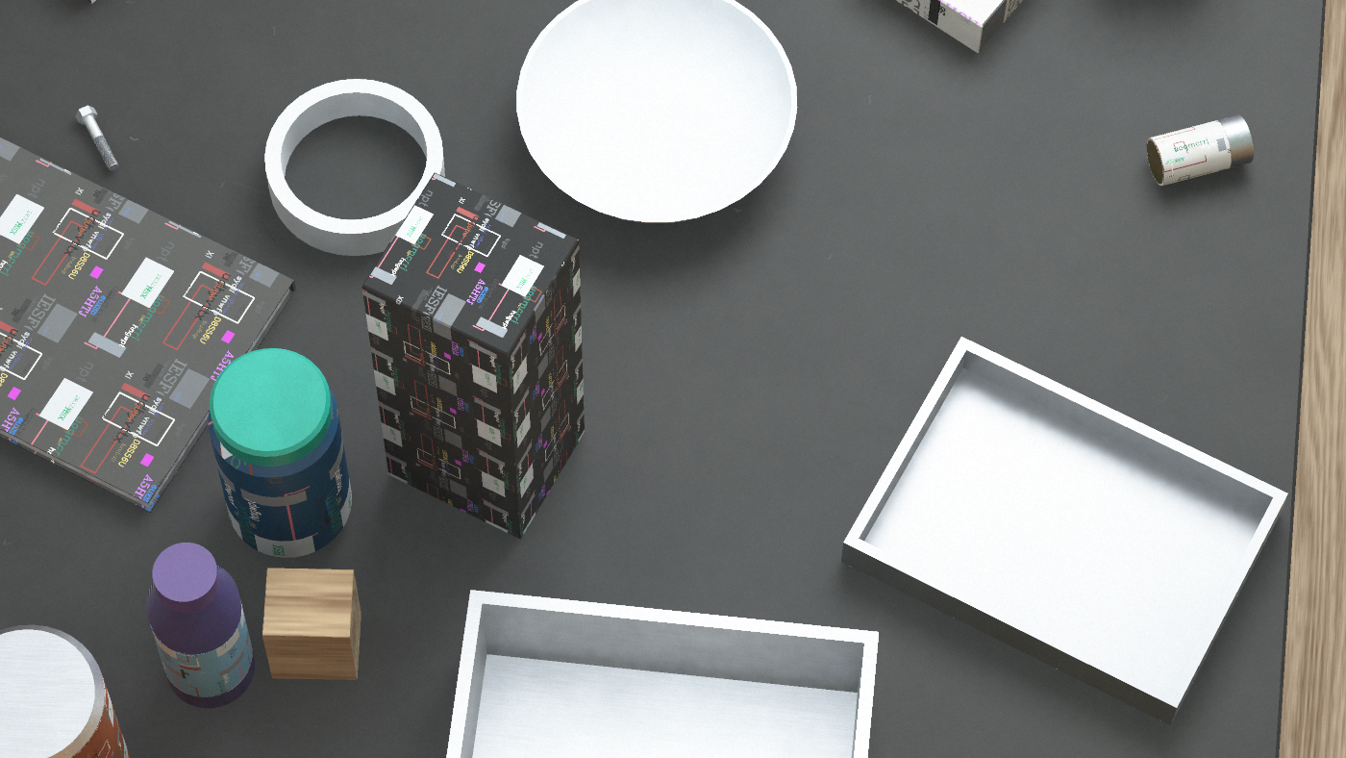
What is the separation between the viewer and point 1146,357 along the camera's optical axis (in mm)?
1935

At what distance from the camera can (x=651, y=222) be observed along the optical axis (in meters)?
1.933

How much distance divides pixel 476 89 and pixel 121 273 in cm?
21.4

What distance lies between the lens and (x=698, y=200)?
1960 mm

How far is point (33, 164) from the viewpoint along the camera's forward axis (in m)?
1.966

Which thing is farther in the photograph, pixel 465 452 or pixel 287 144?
pixel 287 144

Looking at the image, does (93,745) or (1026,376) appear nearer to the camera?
(93,745)

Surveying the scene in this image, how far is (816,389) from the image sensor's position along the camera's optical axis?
1.925m

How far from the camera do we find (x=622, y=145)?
78.07 inches

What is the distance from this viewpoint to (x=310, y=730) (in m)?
1.840

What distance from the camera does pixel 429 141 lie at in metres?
1.960

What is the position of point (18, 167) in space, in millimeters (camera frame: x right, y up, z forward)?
(-341, 110, 1965)

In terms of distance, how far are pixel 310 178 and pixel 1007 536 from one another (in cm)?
41.2

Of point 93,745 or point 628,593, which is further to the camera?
point 628,593

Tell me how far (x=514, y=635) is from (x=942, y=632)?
213 millimetres

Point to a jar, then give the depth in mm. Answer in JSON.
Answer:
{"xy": [280, 452], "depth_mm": 1775}

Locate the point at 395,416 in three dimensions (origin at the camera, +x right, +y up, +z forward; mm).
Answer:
(-135, -18, 1831)

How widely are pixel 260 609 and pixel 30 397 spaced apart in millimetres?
164
